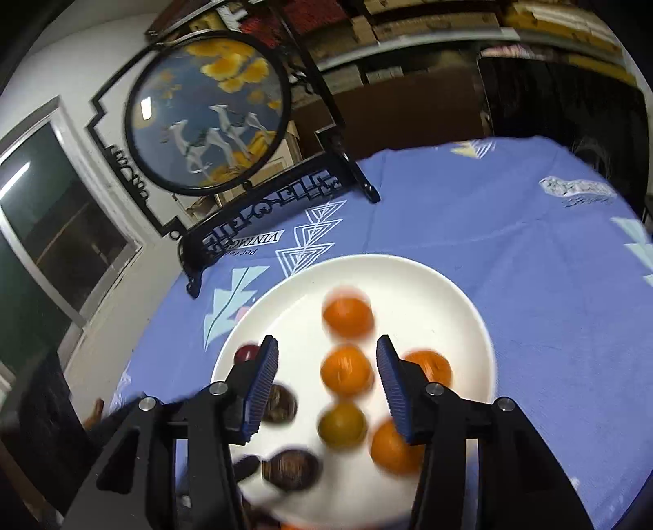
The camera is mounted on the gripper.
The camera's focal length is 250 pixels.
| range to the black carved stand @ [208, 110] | 0.31 meters |
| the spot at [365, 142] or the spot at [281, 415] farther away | The spot at [365, 142] |
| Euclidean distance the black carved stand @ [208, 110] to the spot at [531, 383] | 0.54 meters |
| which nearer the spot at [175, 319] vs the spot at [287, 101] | The spot at [287, 101] |
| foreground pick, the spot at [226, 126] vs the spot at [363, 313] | The spot at [363, 313] |
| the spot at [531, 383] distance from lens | 0.14 meters |
